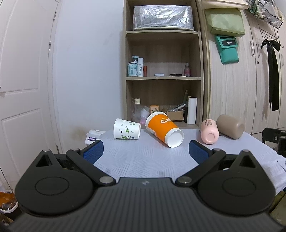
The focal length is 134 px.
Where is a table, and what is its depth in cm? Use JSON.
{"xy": [143, 157], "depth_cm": 34.1}
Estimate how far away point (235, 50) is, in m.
0.62
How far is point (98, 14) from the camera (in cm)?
103.3
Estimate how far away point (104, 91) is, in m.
1.19
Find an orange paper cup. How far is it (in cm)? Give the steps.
Location: (163, 129)
Edge pixels: (158, 138), (171, 120)
Apparent span = √((171 - 158)² + (138 - 120)²) = 22 px
Real span ≈ 7.3 cm
Depth = focal length · real span / apparent span = 134 · 7.3 / 22 = 44.5 cm
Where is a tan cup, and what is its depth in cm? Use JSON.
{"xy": [230, 126], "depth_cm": 41.8}
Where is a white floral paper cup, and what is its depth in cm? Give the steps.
Location: (126, 131)
Edge pixels: (113, 128), (140, 131)
Apparent span = √((140 - 113)² + (131 - 128)²) = 27 px
Real span ≈ 9.0 cm
Depth = focal length · real span / apparent span = 134 · 9.0 / 27 = 44.7 cm
